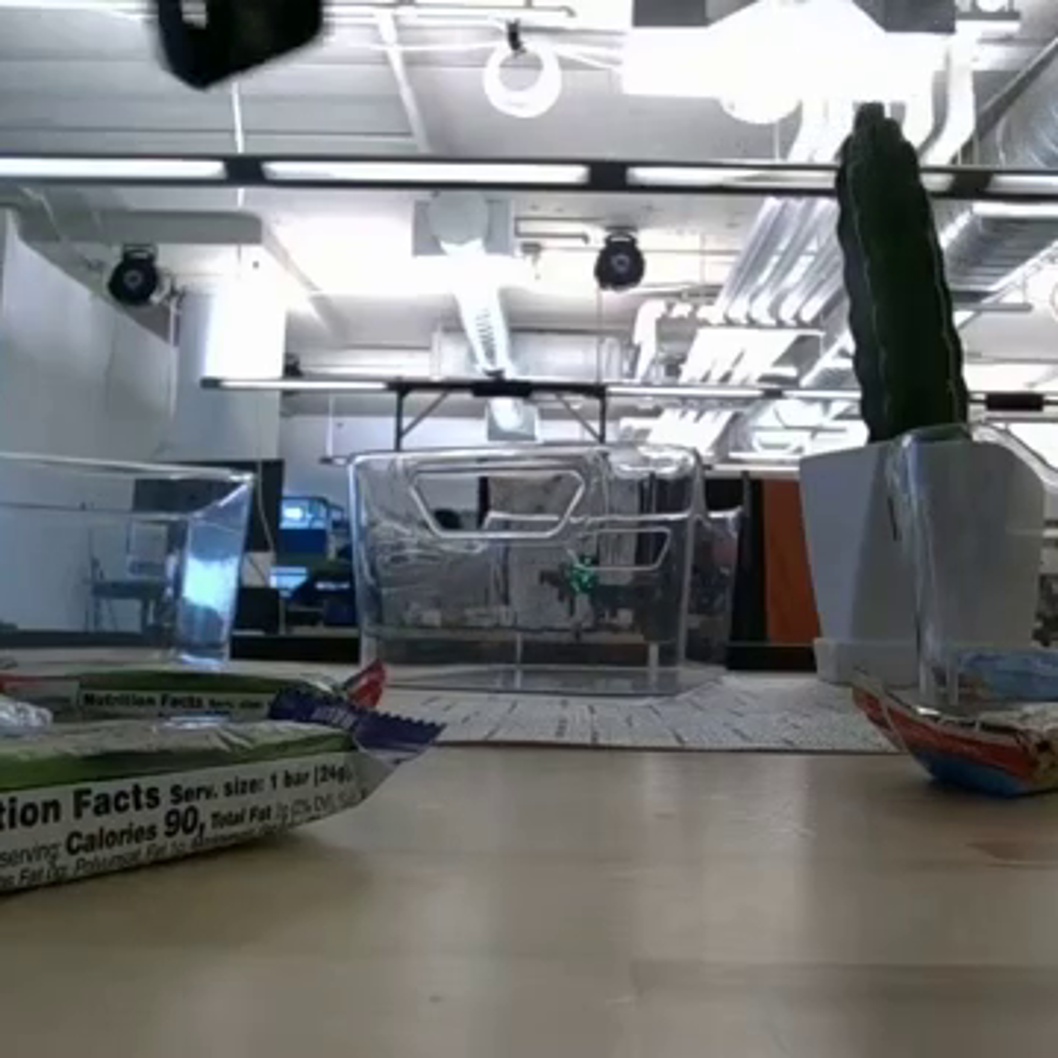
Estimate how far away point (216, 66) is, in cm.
28.7
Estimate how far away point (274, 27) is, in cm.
29.7
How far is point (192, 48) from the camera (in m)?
0.277
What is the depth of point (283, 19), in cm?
30.0
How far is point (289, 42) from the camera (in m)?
0.302
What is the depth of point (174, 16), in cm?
27.0
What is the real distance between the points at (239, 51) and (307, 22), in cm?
2.7
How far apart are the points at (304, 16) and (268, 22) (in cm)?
1.4
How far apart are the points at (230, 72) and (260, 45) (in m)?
0.013
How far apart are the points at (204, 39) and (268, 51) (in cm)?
2.4
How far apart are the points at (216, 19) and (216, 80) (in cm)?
2.4
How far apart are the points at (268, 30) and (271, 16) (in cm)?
0.6
